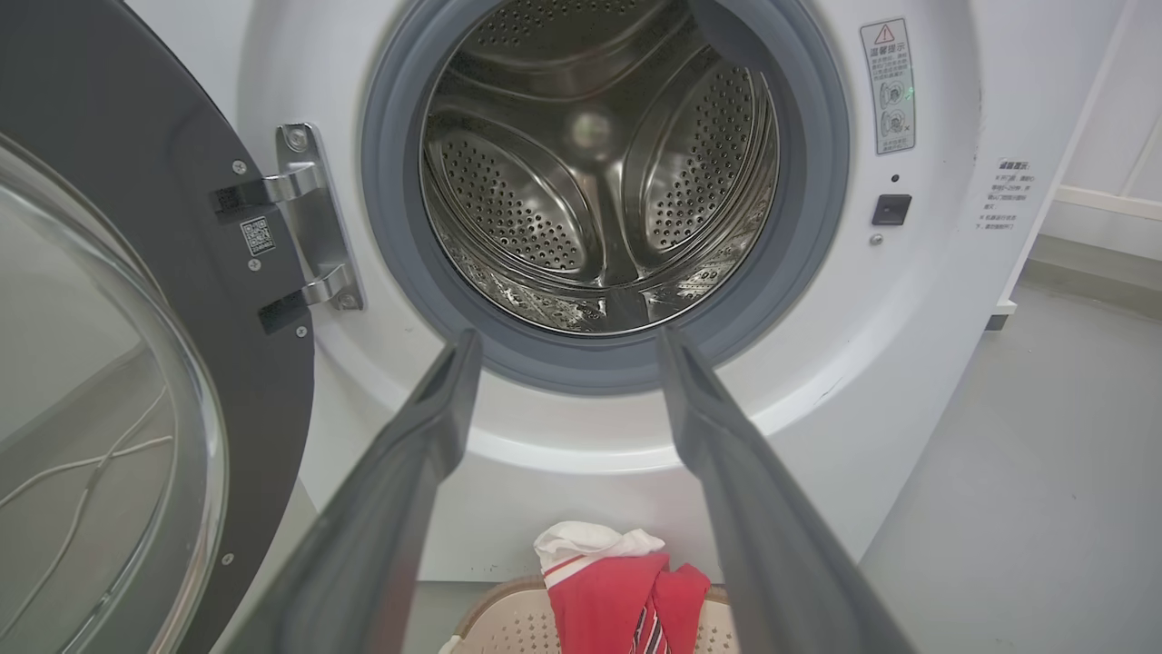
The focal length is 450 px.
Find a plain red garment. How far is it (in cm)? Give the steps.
Pixel: (627, 605)
Opposite edges: (551, 603), (702, 603)
Size in pixels = 702 - 551 = 151 px
Real size: about 13.8 cm
Depth = focal length * real size / size in pixels = 450 * 13.8 / 151 = 41.1 cm
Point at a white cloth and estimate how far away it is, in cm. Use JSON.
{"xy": [575, 543], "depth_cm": 42.7}
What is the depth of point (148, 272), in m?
0.22
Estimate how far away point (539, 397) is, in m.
0.41
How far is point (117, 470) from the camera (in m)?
0.23
